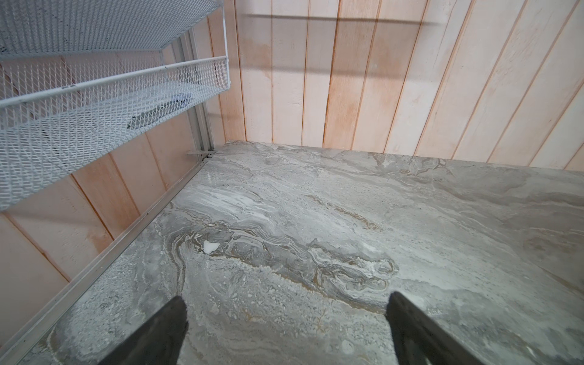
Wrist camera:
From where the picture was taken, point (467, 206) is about 32 centimeters away.
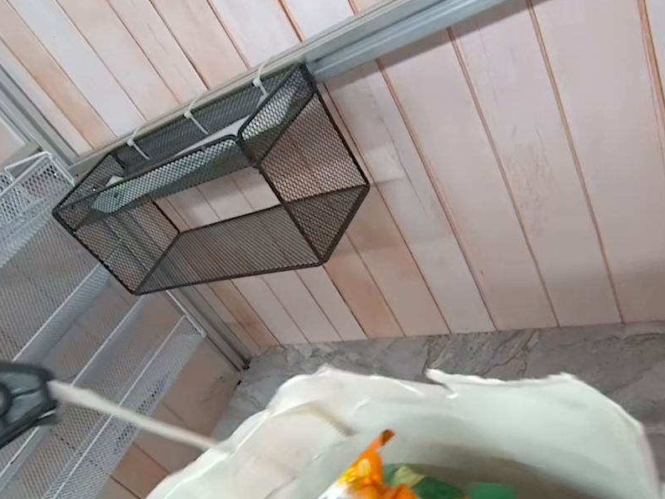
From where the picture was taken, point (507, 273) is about 63 centimeters away.
